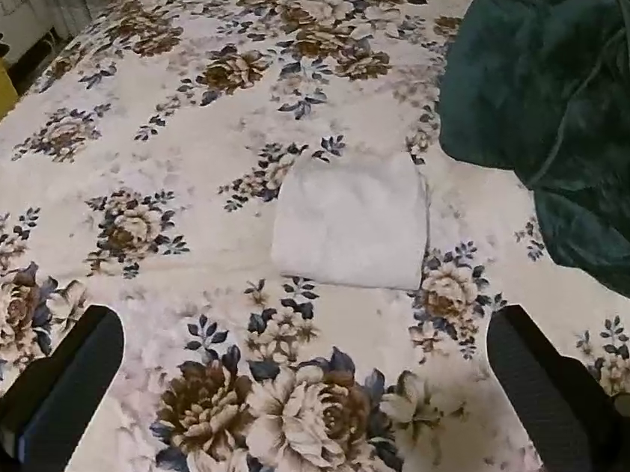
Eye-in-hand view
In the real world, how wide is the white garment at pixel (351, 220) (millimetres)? about 271 millimetres
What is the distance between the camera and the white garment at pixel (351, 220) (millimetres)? about 805 millimetres
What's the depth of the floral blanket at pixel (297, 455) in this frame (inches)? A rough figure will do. about 21 inches
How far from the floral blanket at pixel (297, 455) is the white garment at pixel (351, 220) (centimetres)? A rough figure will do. about 41 centimetres
